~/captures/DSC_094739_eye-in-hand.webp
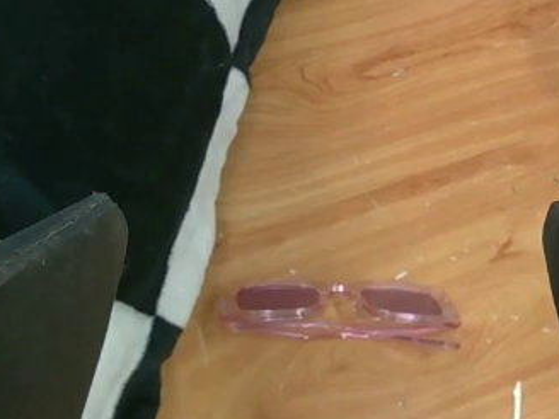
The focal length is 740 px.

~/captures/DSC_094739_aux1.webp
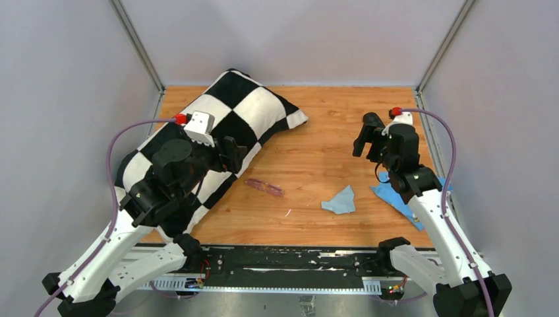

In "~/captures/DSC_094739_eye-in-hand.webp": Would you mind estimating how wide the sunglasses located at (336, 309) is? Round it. Around 3 cm
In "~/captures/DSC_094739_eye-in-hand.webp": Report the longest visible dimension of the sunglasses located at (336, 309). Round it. Around 14 cm
